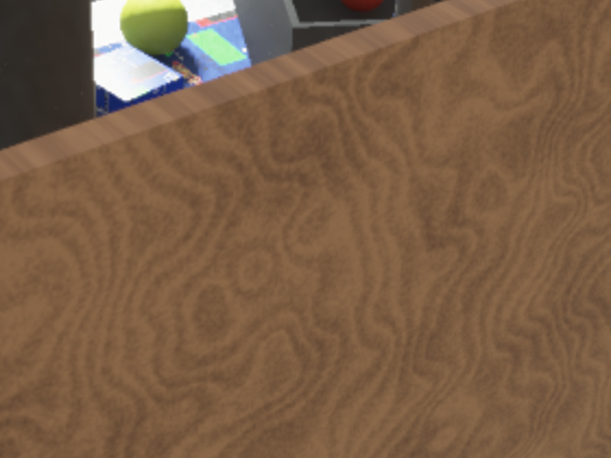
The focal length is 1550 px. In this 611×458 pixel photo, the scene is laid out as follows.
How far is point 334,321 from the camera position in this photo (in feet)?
2.753

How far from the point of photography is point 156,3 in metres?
1.603

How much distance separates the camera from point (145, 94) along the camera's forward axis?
1532 millimetres

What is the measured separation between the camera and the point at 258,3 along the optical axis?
155.1 centimetres

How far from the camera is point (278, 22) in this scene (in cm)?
143.6
